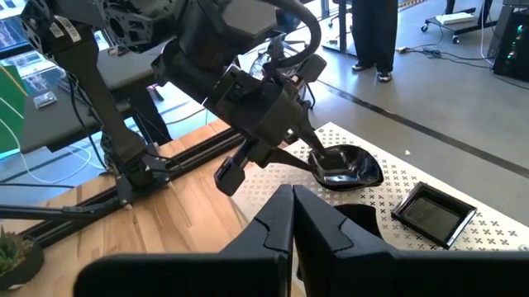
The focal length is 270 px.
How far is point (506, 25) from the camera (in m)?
2.21
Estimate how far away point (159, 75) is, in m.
0.28
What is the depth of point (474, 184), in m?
1.52
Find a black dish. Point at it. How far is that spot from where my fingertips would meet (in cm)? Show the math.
Where the fingertips would meet: pixel (296, 194), depth: about 10.9 cm
Black dish: pixel (345, 172), depth: about 37.1 cm
Forward = object depth - fingertip depth = 37.1 - 10.9 = 26.2 cm
Right of the fingertips: about 9.4 cm
Down from the fingertips: about 1.3 cm
Straight-line distance = sqrt(forward^2 + right^2 + down^2) = sqrt(26.2^2 + 9.4^2 + 1.3^2) = 27.9 cm
